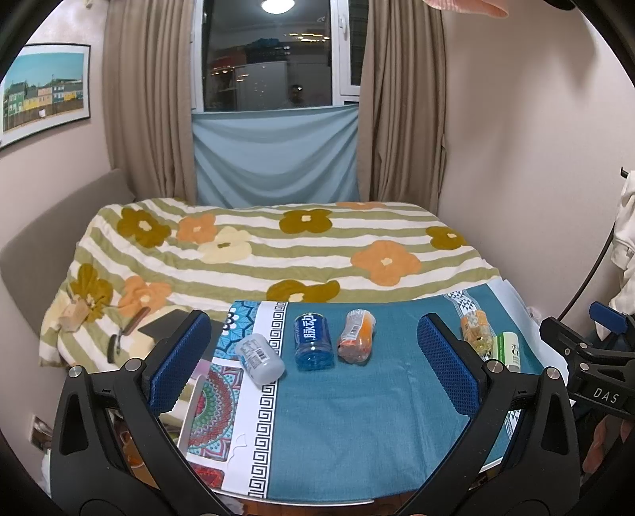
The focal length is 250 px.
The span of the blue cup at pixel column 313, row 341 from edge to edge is 0.06 meters.
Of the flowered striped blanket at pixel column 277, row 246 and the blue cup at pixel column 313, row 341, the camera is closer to the blue cup.
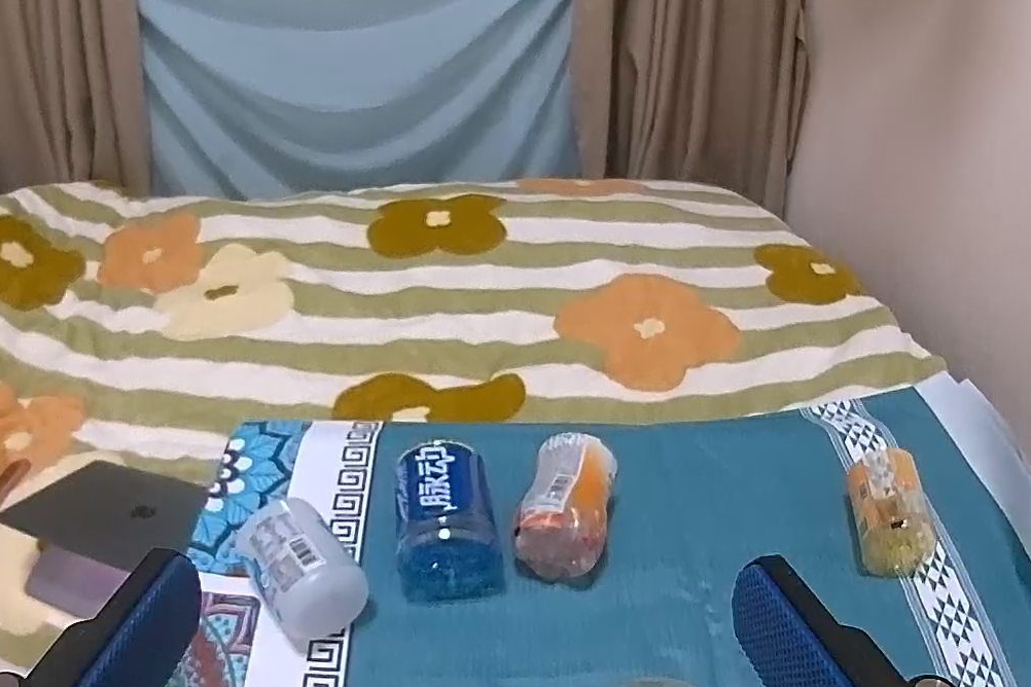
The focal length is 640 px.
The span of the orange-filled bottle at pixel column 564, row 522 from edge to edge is 0.05 meters.
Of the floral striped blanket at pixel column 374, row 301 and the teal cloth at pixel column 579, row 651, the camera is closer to the teal cloth.
